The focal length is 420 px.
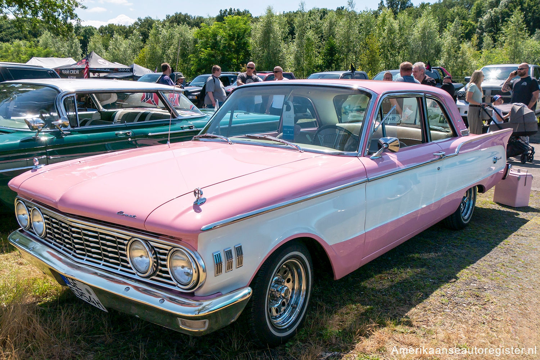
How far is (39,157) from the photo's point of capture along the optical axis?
4.42m

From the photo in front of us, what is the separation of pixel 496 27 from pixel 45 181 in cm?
6697

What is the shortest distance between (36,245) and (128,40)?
5061cm

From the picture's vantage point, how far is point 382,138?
319 centimetres

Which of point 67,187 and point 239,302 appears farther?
point 67,187

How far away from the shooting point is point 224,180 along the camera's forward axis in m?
2.48

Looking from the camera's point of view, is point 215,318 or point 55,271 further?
point 55,271

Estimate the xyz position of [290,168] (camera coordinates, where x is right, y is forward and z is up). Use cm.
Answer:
(13, 272, 7)

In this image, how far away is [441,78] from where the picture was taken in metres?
16.6

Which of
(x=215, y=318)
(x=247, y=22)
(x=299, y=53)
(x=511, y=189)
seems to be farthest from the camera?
(x=247, y=22)

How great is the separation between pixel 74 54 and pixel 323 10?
144ft

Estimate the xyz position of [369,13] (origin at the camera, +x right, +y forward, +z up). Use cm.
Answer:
(822, 3472, 1379)

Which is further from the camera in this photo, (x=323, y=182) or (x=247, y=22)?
(x=247, y=22)

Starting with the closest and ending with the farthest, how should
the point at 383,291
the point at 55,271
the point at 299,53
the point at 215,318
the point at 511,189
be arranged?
the point at 215,318 < the point at 55,271 < the point at 383,291 < the point at 511,189 < the point at 299,53

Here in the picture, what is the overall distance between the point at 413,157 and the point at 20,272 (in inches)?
134

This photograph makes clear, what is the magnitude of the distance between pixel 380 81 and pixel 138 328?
2884 mm

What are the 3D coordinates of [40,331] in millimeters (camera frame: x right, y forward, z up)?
(-1409, 2578, -927)

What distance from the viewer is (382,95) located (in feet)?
11.0

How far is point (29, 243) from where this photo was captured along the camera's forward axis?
2.80 meters

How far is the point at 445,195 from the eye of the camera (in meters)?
3.97

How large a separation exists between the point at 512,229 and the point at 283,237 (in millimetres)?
3646

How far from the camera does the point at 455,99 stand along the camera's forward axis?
13.1 metres

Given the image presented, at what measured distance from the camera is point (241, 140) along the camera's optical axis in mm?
3512
